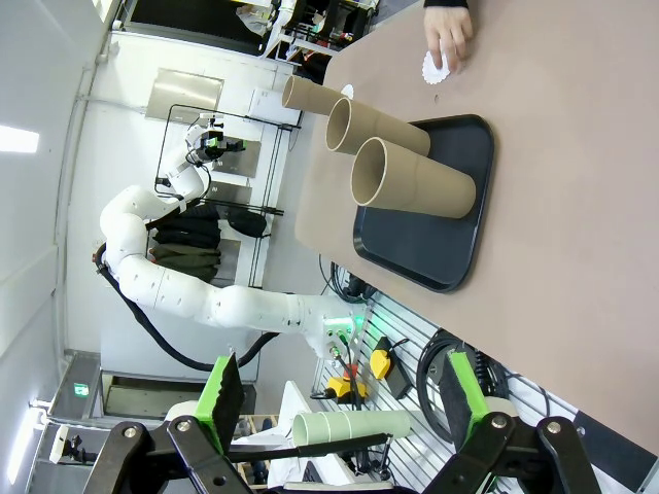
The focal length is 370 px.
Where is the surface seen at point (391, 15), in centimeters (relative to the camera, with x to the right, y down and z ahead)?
(46.7, -184.0, 240.4)

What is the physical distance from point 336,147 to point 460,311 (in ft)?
0.99

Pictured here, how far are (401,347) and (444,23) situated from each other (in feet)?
2.23

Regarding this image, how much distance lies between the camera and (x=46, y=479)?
213.2 centimetres

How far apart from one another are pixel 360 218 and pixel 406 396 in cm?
41.3

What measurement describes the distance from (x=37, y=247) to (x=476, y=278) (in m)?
3.91

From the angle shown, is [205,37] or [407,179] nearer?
[407,179]

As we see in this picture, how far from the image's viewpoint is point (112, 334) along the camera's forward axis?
13.131 feet

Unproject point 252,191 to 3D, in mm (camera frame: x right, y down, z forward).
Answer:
(-915, -762, 4266)

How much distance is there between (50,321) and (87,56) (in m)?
2.98

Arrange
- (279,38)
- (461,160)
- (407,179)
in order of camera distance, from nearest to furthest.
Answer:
(407,179) → (461,160) → (279,38)

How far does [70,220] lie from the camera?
11.780 ft

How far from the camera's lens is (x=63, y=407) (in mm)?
3117

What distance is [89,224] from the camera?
12.114 ft

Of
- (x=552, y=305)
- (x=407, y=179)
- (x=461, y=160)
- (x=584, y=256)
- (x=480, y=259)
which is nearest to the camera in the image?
(x=584, y=256)

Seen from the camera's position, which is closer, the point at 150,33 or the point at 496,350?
the point at 496,350

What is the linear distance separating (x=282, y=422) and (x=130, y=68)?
13.563ft

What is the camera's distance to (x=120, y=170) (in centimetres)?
370.7

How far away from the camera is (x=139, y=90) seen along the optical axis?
140.73 inches

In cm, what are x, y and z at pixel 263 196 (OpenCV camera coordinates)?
(-80.0, -71.9, 432.0)

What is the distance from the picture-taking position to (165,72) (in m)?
3.61

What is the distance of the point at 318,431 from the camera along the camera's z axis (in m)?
0.67
